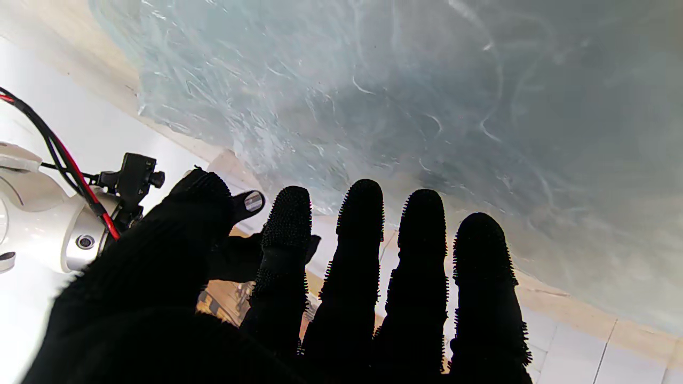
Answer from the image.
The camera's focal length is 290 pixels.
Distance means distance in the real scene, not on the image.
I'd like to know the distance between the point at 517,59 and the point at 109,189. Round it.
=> 32 centimetres
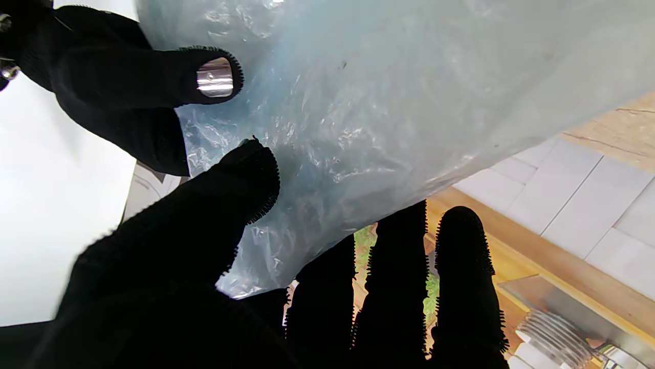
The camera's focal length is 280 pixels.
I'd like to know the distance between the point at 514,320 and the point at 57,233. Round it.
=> 195 centimetres
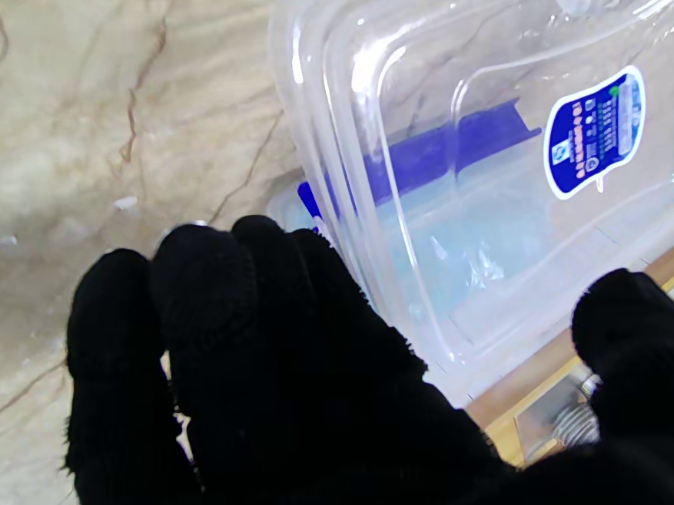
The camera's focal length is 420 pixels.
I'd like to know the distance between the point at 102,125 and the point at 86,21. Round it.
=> 4 centimetres
